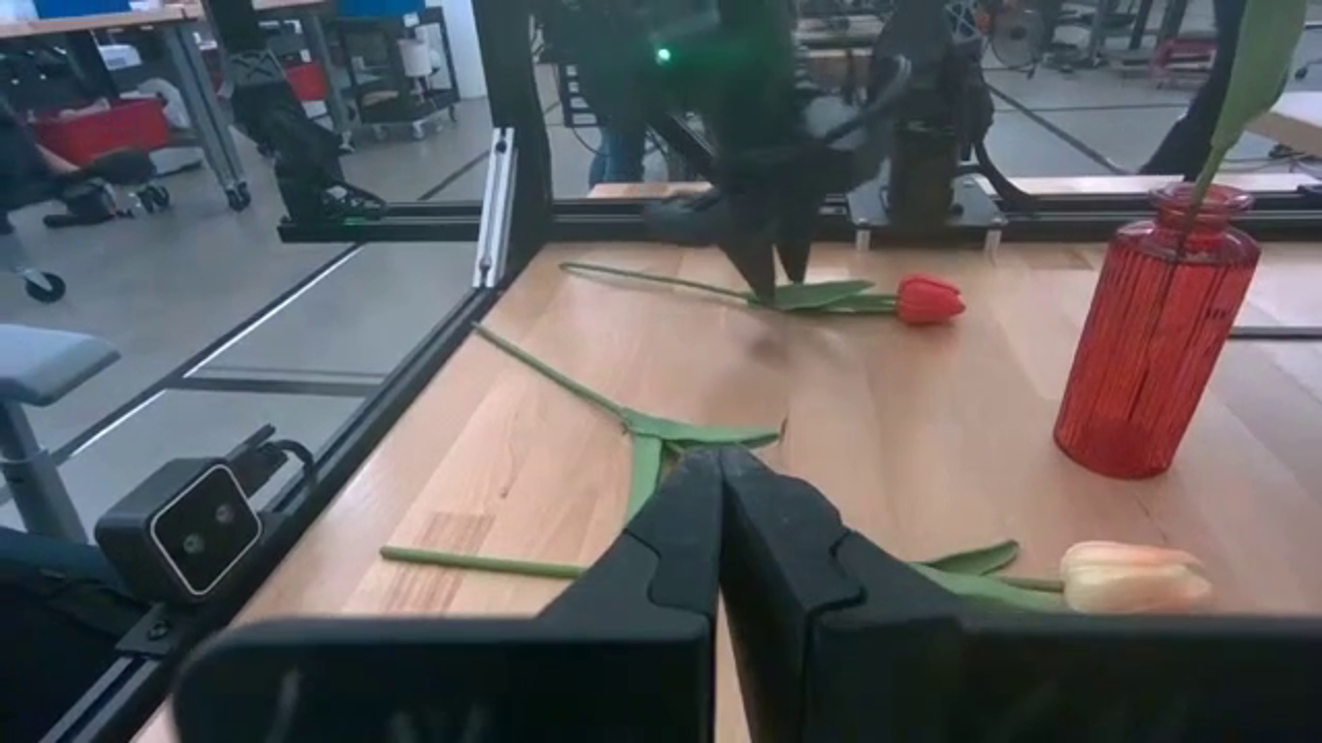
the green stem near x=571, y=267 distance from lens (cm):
58.7
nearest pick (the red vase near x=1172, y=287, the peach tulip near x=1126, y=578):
peach tulip
